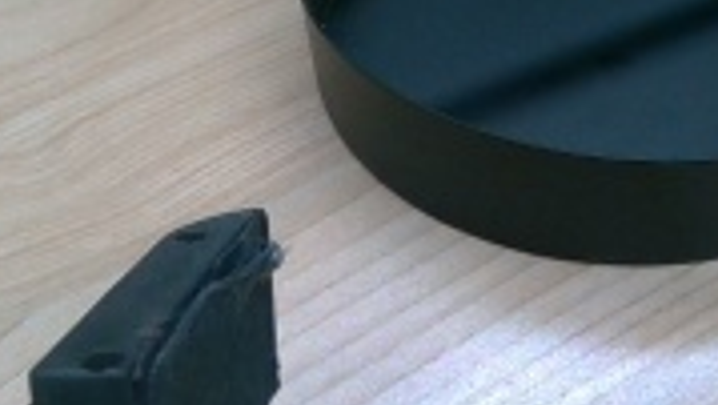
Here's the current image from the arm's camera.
Ranking the surface at [591, 74] and the surface at [471, 210] by distance from the camera, which comes out farther?
[A] the surface at [591, 74] [B] the surface at [471, 210]
A
How far back from the lens is the surface at [531, 358]?
[A] 9.5cm [B] 15.9cm
B
How far away does the surface at [595, 234] sit from the point where this was shot?
[A] 8.9cm [B] 30.7cm [C] 16.5cm
C
At what distance from the camera does the surface at [519, 246] appear?
[A] 35.5cm [B] 17.5cm [C] 8.6cm [D] 4.2cm
B
What's the distance from my viewpoint to the surface at [290, 198]?
[A] 39.5cm [B] 9.4cm [C] 19.3cm [D] 4.6cm
C
If you stretched a string from the surface at [531, 358] straight to the surface at [591, 74], how long would it be?
[A] 8.1cm [B] 4.9cm
A
The surface at [290, 198] is how far from the surface at [595, 234]?
[A] 27.1cm [B] 3.3cm [C] 13.5cm [D] 6.7cm
D
